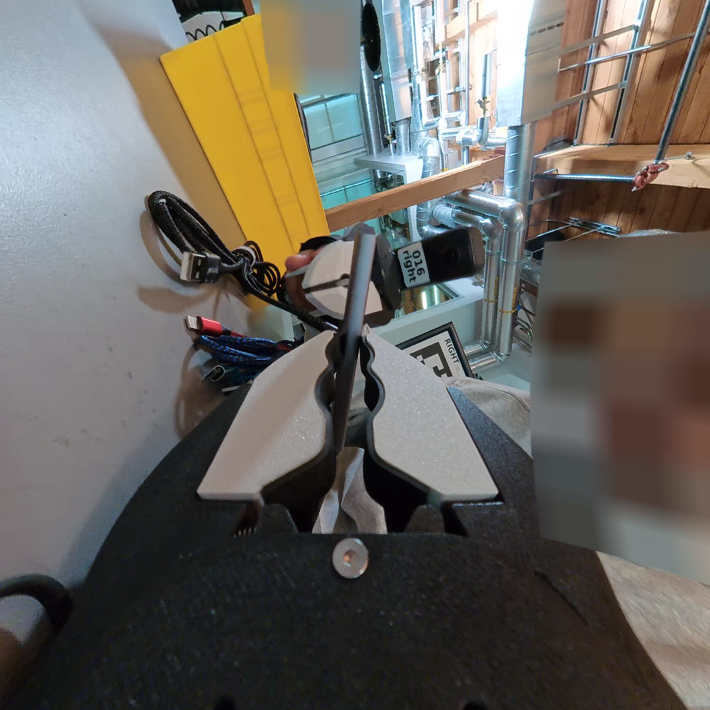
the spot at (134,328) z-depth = 10cm
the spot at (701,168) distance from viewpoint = 170cm
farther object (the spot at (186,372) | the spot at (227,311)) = the spot at (227,311)
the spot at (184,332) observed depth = 14cm
